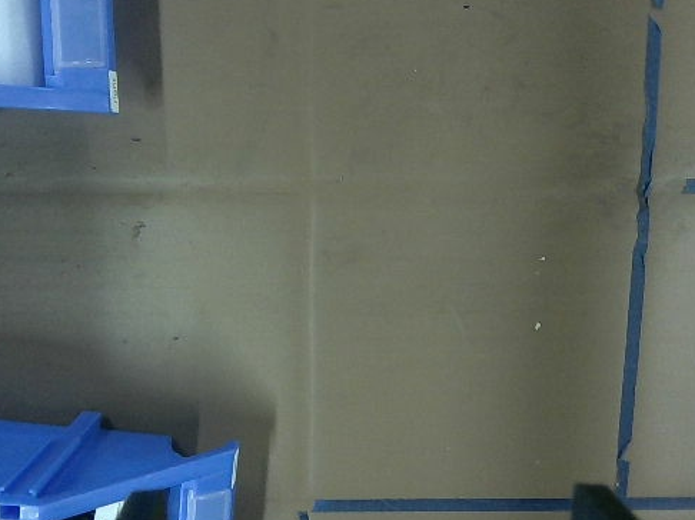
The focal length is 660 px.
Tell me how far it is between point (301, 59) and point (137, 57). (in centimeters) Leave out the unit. 11.0
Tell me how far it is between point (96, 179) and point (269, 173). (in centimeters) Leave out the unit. 12.0
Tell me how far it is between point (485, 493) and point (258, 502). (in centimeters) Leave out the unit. 17.0
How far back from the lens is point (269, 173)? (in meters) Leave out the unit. 0.455
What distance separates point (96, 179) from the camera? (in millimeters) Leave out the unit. 450
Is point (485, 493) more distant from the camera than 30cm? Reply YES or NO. YES
